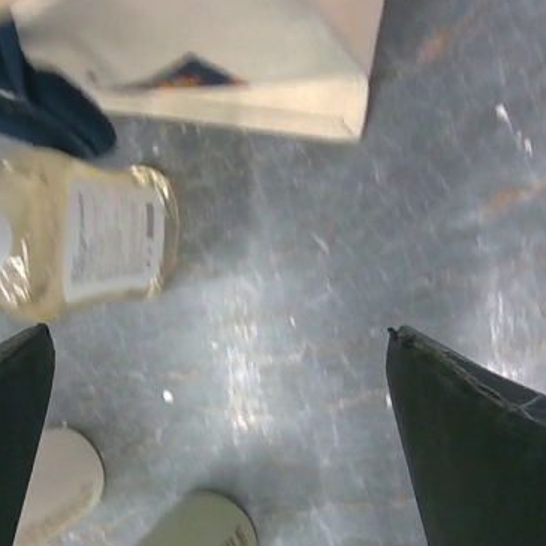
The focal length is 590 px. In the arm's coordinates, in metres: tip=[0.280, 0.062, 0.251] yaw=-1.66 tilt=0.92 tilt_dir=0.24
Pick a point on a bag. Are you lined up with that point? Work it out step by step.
Bag: pixel (240, 24)
Where the gripper would land if it went straight down: (364, 293)
Offset right in the picture ≈ -0.022 m
Offset up in the picture ≈ 0.112 m
Picture right, in the arm's axes = (cos(yaw), sin(yaw)) = (cos(-1.66), sin(-1.66)) = (-0.089, -0.996)
Picture up, in the arm's axes = (-sin(yaw), cos(yaw)) = (0.996, -0.089)
Move = offset right × picture right + offset up × picture up = -0.022 × (-0.089, -0.996) + 0.112 × (0.996, -0.089) = (0.114, 0.012) m
Goal = tip + move = (0.280, 0.062) + (0.114, 0.012) = (0.394, 0.074) m
Length of the move = √(0.114² + 0.012²) = 0.115 m
Lined up (within 0.02 m)? 0.115 ≥ 0.02, so no
